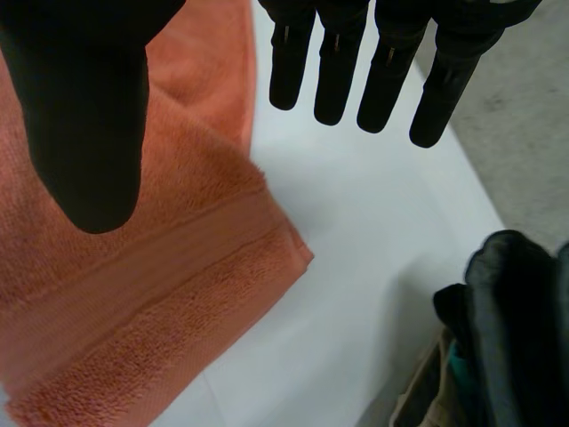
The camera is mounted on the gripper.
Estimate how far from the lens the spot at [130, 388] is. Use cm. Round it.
19 centimeters or so.
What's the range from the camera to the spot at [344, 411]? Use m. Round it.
0.26 meters from the camera.
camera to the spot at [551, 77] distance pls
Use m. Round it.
That's 0.48 meters.
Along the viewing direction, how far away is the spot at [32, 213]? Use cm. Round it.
The depth is 19 centimeters.
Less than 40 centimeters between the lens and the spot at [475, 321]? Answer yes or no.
yes
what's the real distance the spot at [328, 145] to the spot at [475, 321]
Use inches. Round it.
Around 8 inches.
